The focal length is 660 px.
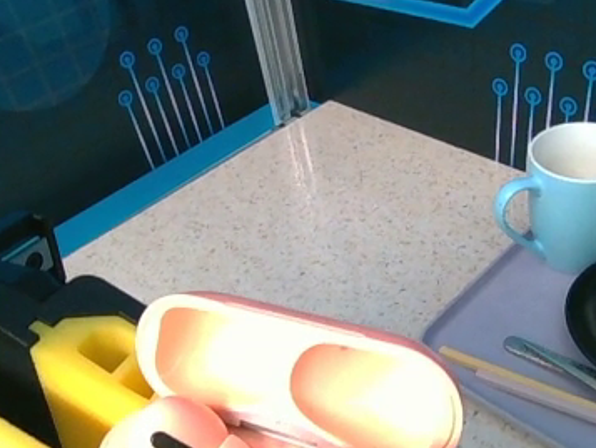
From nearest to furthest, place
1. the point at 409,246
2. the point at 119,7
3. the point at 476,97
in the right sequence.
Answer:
the point at 409,246
the point at 476,97
the point at 119,7

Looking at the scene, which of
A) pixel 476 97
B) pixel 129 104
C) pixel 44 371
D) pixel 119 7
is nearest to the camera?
pixel 44 371

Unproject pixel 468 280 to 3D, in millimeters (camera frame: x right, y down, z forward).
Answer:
(147, 48, 555)

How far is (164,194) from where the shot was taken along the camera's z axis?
0.77 meters

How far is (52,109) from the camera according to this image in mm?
704

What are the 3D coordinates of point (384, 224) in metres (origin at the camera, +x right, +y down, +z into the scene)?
(0.085, 0.001, 0.635)

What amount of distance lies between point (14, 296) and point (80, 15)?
0.61 m

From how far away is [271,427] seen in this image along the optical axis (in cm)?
11.3

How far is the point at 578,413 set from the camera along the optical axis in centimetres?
42.4

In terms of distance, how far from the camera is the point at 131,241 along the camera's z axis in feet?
2.25

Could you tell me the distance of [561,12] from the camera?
1.802 ft

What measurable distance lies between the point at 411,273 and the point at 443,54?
9.59 inches

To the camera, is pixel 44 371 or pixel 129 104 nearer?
pixel 44 371

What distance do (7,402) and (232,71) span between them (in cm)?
72.9

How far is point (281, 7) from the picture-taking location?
81.6 cm

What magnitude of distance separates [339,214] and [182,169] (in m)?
0.24

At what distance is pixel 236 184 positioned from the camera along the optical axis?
0.74 meters

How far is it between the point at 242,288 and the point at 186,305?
1.590 ft

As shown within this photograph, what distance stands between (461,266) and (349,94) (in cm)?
33.0

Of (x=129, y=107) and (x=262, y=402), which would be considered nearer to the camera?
(x=262, y=402)

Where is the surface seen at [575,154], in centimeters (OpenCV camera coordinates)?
(22.5, -5.6, 52.2)

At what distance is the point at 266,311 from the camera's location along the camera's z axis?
0.365 ft

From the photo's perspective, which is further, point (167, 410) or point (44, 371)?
point (44, 371)
